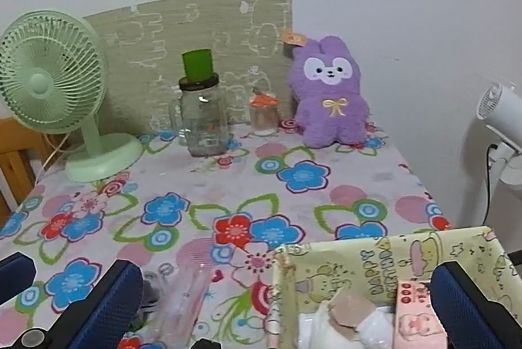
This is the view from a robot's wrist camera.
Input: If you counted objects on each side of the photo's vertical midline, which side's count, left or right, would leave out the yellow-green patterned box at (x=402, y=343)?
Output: left
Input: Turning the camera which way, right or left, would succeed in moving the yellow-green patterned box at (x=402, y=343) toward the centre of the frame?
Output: right
